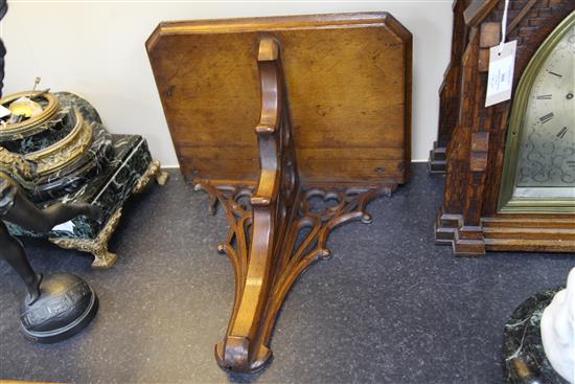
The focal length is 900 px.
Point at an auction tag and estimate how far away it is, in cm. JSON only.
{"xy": [501, 72], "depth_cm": 96.9}
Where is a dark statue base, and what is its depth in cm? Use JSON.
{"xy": [59, 309], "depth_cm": 107.4}
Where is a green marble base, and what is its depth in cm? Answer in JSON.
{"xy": [104, 197], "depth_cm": 116.8}
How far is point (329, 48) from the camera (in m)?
1.097
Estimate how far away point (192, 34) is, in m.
1.116
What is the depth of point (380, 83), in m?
1.118
